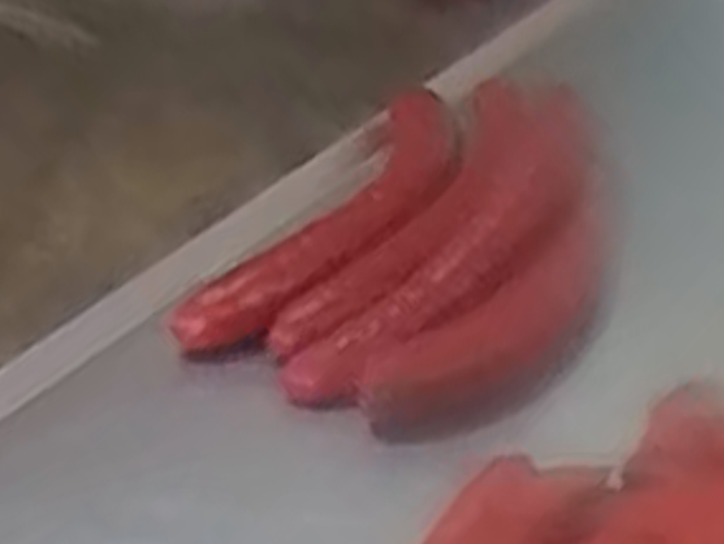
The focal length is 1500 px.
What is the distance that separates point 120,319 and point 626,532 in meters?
0.333

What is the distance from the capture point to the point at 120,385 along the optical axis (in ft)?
2.503

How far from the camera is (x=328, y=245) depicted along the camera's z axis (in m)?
0.808

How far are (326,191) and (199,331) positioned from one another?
0.142 m

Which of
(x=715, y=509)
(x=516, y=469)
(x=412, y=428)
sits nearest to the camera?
(x=715, y=509)

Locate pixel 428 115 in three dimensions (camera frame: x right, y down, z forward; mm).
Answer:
(40, -95, 908)

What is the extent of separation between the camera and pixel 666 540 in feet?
1.819

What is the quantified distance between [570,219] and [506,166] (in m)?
0.052

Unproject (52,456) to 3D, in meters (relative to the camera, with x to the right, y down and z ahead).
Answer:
(-0.150, 0.089, 0.731)

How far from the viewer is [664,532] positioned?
560mm

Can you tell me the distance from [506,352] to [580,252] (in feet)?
0.236

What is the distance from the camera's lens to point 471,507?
0.652 m

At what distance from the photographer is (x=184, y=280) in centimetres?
81.6

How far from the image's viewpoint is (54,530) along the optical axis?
69.9 centimetres

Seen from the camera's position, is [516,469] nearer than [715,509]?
No

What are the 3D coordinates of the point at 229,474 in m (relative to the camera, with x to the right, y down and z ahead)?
(-0.063, 0.096, 0.719)

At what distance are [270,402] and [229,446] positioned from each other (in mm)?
31

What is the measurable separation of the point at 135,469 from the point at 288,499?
7.6 centimetres

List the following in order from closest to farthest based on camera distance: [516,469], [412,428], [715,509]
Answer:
1. [715,509]
2. [516,469]
3. [412,428]

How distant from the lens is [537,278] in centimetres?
77.8

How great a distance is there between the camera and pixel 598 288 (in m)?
0.785

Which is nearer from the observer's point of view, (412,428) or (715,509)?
(715,509)

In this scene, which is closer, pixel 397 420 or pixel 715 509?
pixel 715 509
